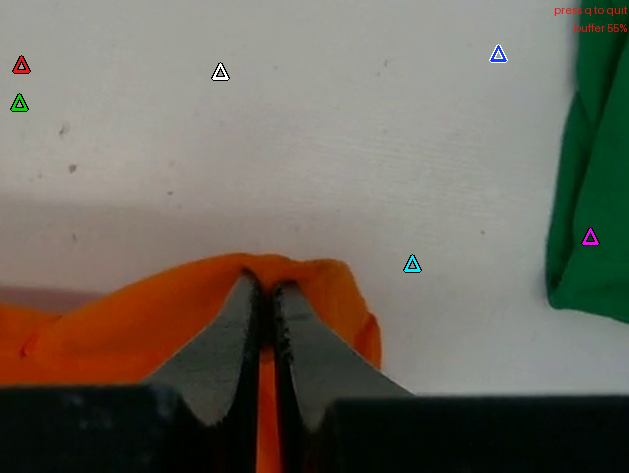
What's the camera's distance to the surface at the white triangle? 399 mm
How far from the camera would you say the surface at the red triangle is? 406 mm
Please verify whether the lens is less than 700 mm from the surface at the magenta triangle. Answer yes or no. yes
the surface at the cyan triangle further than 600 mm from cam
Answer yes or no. no
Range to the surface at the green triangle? 407 mm
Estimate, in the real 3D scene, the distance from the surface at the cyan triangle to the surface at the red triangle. 298 mm
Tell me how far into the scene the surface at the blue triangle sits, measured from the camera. 388 mm
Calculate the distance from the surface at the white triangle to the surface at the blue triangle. 179 mm
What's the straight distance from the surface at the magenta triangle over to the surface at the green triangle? 378 mm
